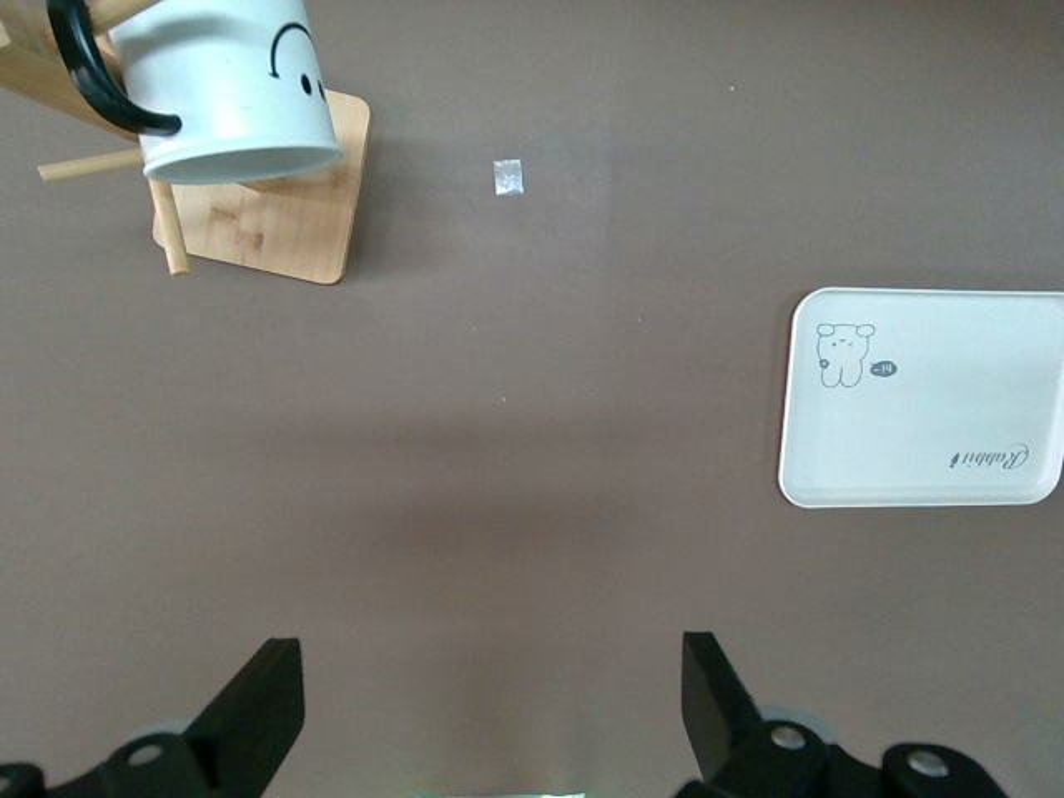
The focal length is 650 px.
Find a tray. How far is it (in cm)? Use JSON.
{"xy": [925, 399], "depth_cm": 64.6}
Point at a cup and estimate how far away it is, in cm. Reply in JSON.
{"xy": [226, 107], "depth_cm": 28.2}
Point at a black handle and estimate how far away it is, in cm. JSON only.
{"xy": [123, 108], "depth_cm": 26.5}
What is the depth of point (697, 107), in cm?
57.5
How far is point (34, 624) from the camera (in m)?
0.605
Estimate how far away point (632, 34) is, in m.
0.559
